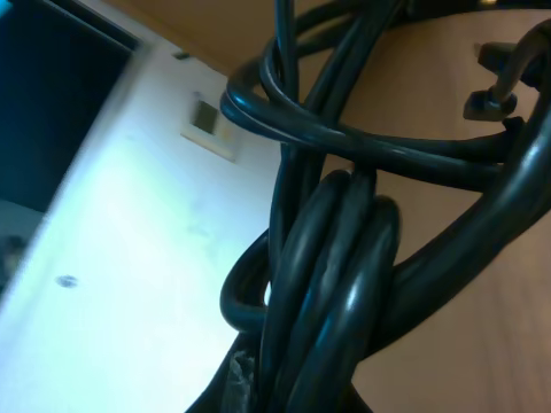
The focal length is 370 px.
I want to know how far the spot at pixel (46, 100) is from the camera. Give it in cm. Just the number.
66.6
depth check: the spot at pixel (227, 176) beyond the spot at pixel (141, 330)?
yes
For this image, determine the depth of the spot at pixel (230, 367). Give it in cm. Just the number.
7.0
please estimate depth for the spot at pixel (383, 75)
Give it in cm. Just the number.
70.6
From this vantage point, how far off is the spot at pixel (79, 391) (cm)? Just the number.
47.2
